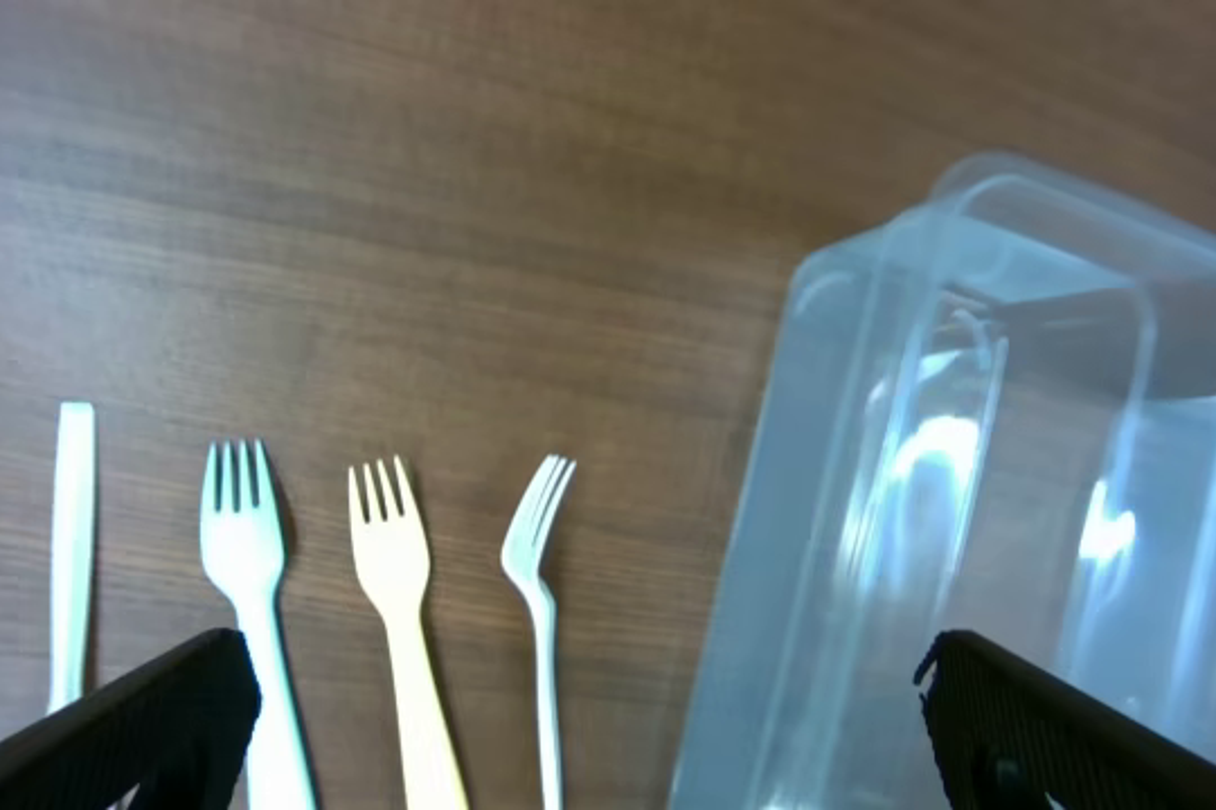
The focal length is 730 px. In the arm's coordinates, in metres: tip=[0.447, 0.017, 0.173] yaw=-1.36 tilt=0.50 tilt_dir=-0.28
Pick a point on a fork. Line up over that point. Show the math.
Fork: pixel (386, 529)
Spot straight below the gripper: (472, 485)
Error right in the picture ≈ -0.031 m
Error up in the picture ≈ -0.016 m
Picture right, in the arm's axes = (cos(yaw), sin(yaw)) = (cos(-1.36), sin(-1.36)) = (0.209, -0.978)
Picture up, in the arm's axes = (-sin(yaw), cos(yaw)) = (0.978, 0.209)
Move = error right × picture right + error up × picture up = -0.031 × (0.209, -0.978) + (-0.016) × (0.978, 0.209) = (-0.022, 0.027) m
New position = tip + move = (0.447, 0.017) + (-0.022, 0.027) = (0.425, 0.044) m
Length of the move = √((-0.022)² + 0.027²) = 0.035 m
Lined up before the move (within 0.02 m)? 0.035 ≥ 0.02, so no
